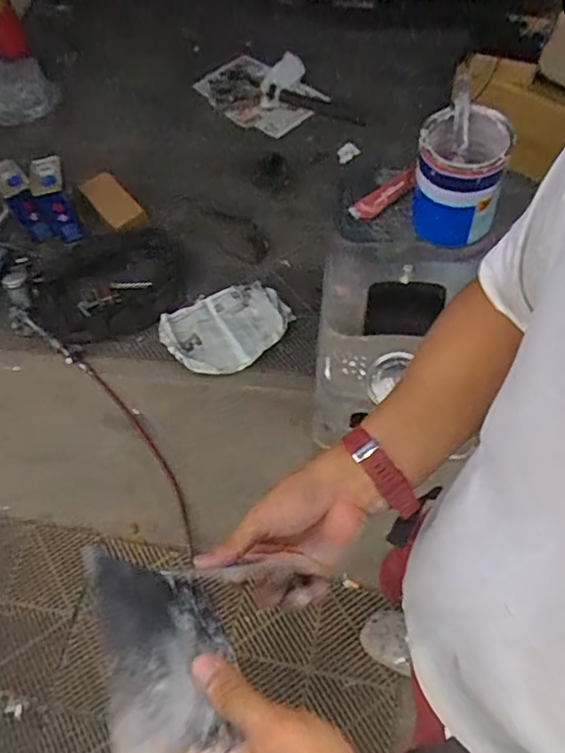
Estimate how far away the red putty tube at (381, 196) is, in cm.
124.4
